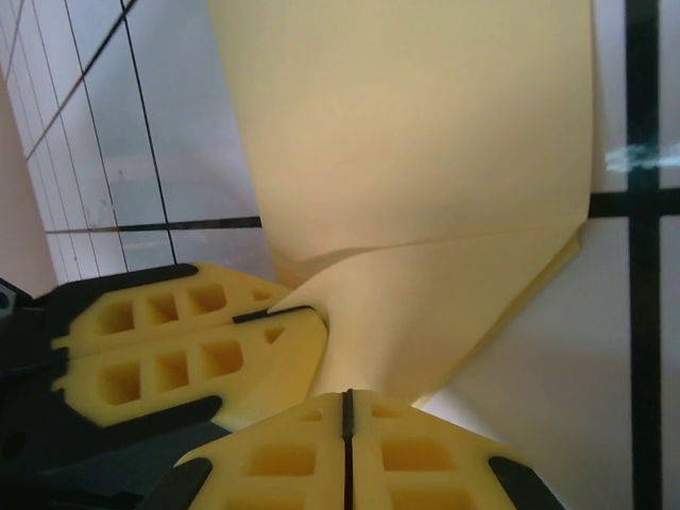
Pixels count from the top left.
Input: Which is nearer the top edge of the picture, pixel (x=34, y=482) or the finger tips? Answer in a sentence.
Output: The finger tips are nearer the top of the picture than pixel (x=34, y=482).
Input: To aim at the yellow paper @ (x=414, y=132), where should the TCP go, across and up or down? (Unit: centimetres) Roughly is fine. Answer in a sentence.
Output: The horizontal and vertical correction to target the yellow paper @ (x=414, y=132) is 1 cm to the right and 6 cm up.
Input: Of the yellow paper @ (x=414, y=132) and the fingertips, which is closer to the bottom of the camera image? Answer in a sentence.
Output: The fingertips are nearer the bottom of the camera image than the yellow paper @ (x=414, y=132).
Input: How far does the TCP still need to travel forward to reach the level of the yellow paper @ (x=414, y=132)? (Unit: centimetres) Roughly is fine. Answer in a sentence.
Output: For the fingertips to be even with the yellow paper @ (x=414, y=132), the arm must advance 2 cm.
